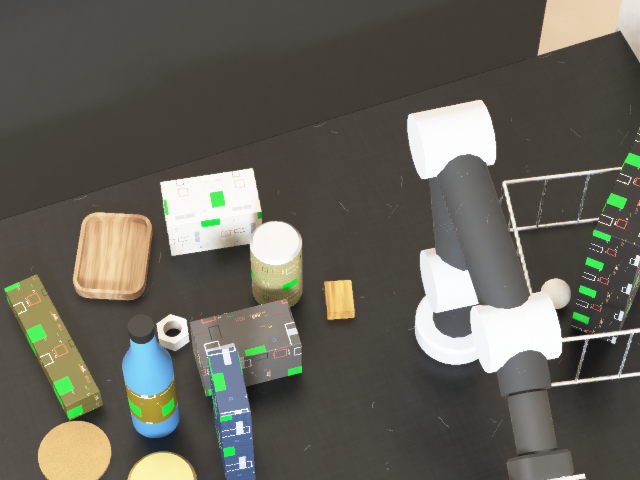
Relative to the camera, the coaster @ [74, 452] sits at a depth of 2.18 m.
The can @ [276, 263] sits 2.19 m from the camera.
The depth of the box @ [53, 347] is 2.22 m.
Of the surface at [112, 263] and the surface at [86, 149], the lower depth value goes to the surface at [112, 263].
